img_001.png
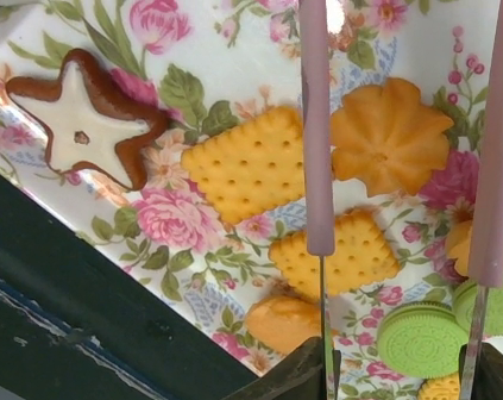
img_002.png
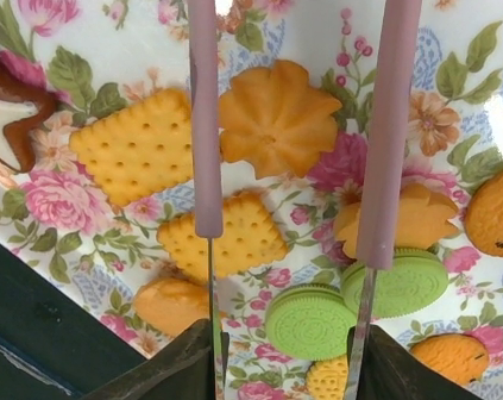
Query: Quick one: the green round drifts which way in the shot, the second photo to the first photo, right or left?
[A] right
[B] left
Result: [A]
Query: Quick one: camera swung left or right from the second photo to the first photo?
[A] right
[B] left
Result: [B]
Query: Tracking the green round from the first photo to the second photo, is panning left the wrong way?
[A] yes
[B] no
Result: [B]
